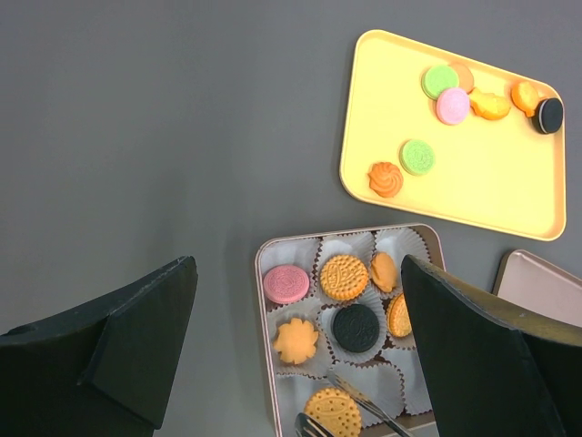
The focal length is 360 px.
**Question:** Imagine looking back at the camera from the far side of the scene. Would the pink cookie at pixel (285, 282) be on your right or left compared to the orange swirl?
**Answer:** Right.

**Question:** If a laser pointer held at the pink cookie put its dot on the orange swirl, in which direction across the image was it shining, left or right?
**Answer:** Right.

